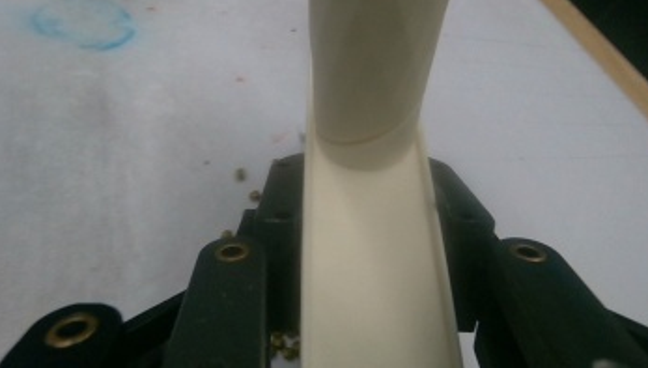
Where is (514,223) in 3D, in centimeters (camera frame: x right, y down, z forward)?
(9.9, 2.0, 21.0)

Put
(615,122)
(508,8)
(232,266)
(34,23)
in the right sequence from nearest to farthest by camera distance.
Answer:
(232,266), (34,23), (615,122), (508,8)

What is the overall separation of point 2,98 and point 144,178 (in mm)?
72

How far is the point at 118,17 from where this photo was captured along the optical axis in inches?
8.67

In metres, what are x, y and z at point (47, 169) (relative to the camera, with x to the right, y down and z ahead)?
(-0.108, -0.006, 0.158)

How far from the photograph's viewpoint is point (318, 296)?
74mm

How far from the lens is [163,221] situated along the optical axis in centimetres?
15.8

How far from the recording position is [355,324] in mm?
71

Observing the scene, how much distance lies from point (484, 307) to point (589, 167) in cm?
23.3

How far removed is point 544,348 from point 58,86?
0.208 metres

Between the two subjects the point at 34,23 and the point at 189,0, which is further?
the point at 189,0

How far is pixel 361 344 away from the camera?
2.70 inches

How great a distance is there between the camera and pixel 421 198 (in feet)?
0.285

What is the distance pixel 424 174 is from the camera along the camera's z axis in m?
0.091

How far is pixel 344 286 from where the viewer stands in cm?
7.5

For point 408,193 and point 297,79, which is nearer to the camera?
point 408,193

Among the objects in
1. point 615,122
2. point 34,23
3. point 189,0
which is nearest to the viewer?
point 34,23

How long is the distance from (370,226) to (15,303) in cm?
12.1

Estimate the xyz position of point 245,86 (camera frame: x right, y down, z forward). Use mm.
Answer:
(-42, -52, 215)

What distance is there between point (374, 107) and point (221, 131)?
0.122 metres

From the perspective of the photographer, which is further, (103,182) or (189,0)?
(189,0)

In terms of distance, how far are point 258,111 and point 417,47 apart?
5.57 inches

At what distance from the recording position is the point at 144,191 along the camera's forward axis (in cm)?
16.4
